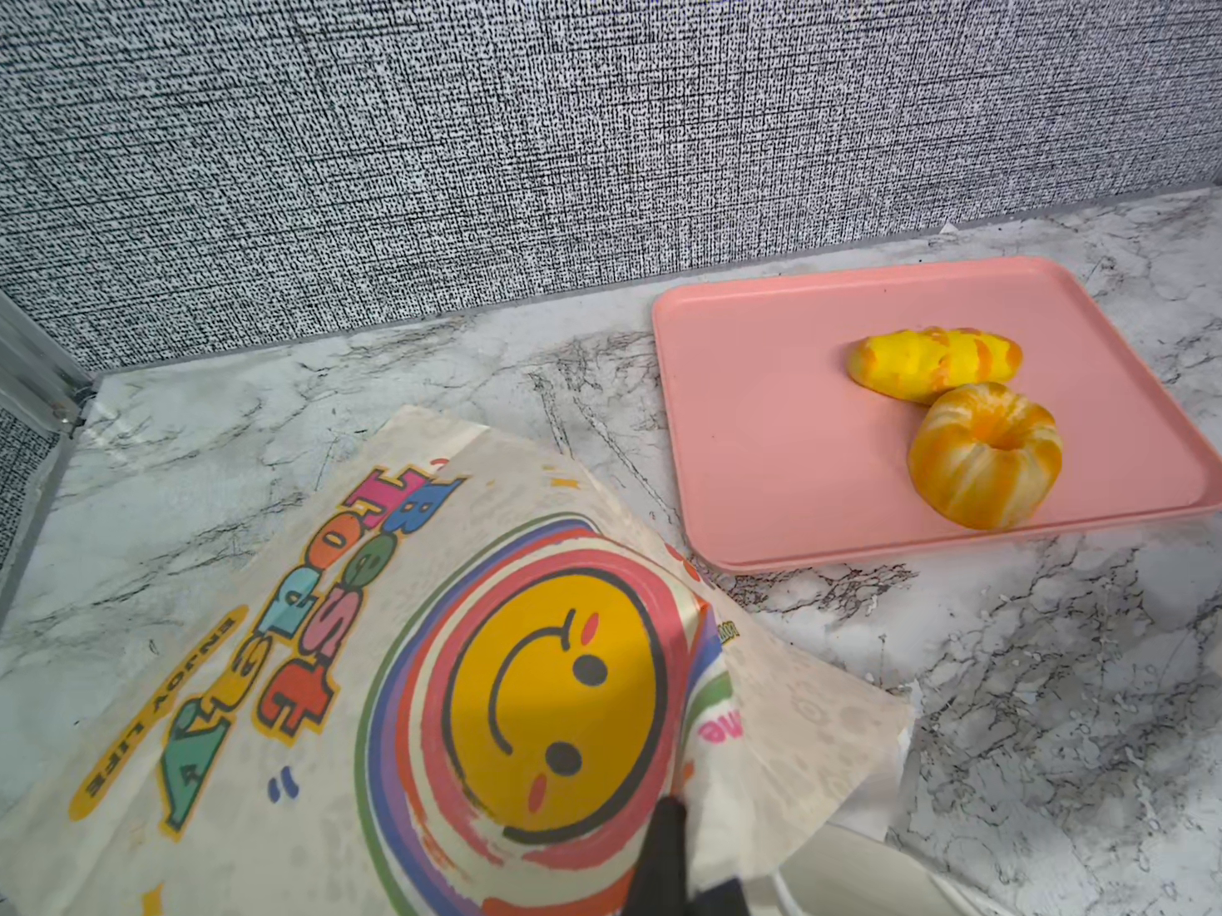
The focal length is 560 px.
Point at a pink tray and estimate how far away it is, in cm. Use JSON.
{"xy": [765, 450], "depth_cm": 40.3}
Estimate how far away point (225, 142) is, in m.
0.386
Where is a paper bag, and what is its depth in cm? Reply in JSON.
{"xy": [341, 691], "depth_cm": 15.7}
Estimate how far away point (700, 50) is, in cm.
42.6
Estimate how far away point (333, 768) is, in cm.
14.4
